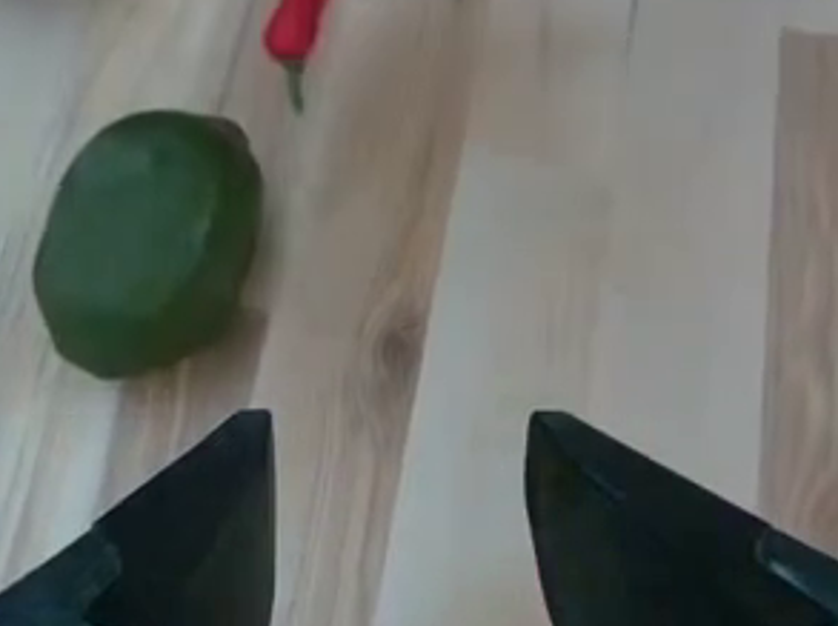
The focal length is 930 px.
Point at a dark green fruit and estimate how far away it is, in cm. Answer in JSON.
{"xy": [144, 258], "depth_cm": 22.8}
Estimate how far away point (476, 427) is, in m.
0.242
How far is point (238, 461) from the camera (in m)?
0.090
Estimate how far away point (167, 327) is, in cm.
23.1
